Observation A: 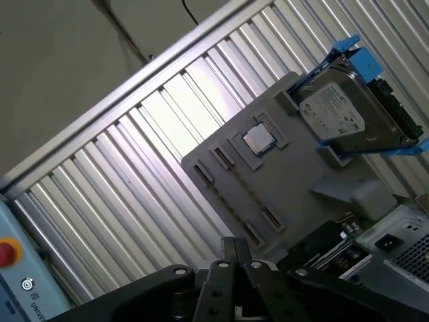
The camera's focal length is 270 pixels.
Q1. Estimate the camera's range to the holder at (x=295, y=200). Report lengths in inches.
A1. The depth is 14.6 inches.

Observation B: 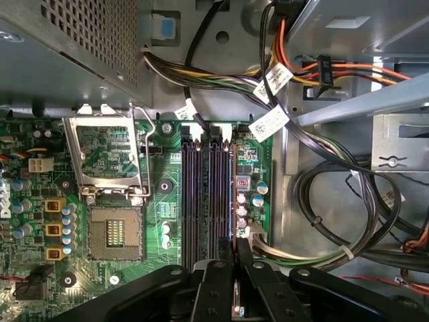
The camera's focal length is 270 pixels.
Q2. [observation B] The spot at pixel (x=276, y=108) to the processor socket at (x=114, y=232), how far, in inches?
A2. They're about 5.9 inches apart.

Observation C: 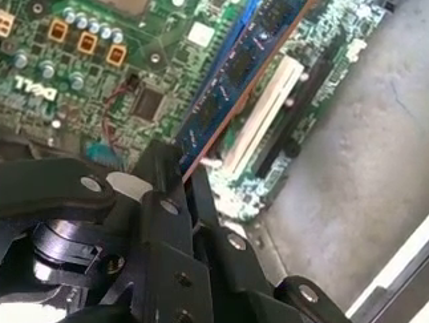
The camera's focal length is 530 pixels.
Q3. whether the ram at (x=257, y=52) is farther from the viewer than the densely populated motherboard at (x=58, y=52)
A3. no

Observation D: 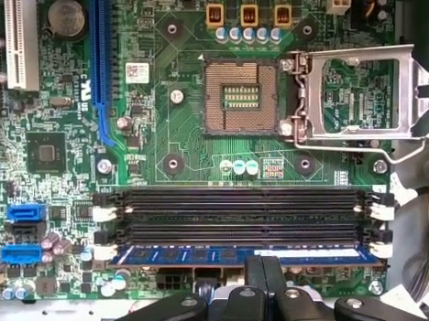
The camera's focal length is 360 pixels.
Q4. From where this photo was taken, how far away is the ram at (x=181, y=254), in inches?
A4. 7.6 inches from the camera.

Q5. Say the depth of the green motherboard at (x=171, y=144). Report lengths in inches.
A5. About 8.2 inches.

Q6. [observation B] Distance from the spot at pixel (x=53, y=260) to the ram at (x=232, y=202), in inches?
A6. Just about 5.5 inches.

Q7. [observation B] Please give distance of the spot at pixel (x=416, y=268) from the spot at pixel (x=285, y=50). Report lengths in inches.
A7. It's about 6.3 inches.

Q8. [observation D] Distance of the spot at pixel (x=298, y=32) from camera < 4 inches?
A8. no

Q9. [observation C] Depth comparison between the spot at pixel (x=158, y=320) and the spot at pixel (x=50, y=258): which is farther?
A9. The spot at pixel (x=50, y=258) sits farther back.

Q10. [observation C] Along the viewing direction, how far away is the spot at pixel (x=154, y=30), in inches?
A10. It's 12.5 inches away.

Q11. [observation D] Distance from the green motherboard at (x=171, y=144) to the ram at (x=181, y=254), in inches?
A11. Looks like 2.4 inches.

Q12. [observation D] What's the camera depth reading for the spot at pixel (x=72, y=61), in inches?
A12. Somewhere near 8.1 inches.

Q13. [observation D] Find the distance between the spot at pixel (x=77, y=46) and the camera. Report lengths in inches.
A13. Somewhere near 8.1 inches.

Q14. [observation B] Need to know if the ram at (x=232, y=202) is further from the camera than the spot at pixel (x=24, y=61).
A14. yes

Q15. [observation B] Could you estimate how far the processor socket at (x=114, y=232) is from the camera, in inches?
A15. The processor socket at (x=114, y=232) sits about 7.9 inches away.

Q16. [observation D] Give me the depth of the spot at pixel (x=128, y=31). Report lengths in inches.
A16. The spot at pixel (x=128, y=31) sits about 8.0 inches away.

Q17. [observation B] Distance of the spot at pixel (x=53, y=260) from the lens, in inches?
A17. 7.7 inches or so.

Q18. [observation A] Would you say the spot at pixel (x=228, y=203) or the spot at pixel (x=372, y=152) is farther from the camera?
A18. My answer is the spot at pixel (x=228, y=203).

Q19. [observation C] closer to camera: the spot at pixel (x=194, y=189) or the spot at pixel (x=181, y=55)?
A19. The spot at pixel (x=194, y=189), by the look of it.

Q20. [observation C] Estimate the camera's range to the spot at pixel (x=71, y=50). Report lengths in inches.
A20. Somewhere near 12.3 inches.

